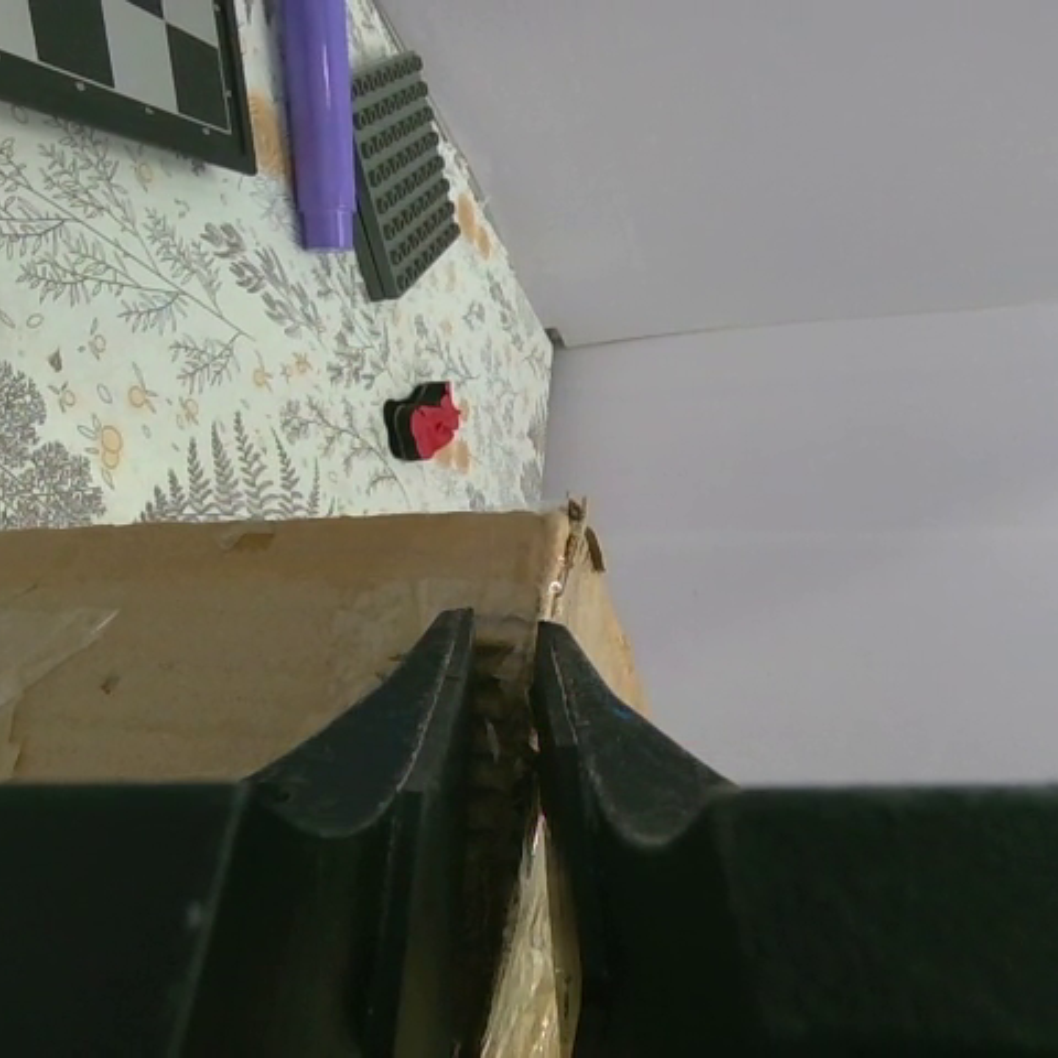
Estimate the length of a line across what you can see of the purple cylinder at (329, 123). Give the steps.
True span ≈ 3.2 cm
Edges: (290, 127), (352, 122)
Apparent span = √((352 − 290)² + (127 − 122)²) = 62 px
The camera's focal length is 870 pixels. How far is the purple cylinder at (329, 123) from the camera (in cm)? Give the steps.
Depth = focal length × true span ÷ apparent span = 870 × 3.2 ÷ 62 = 44.9 cm
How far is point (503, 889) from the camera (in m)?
0.119
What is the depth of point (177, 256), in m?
0.380
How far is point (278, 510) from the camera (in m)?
0.447
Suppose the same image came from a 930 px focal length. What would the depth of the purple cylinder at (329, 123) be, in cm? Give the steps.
Depth = focal length × true span ÷ apparent span = 930 × 3.2 ÷ 62 = 48.0 cm
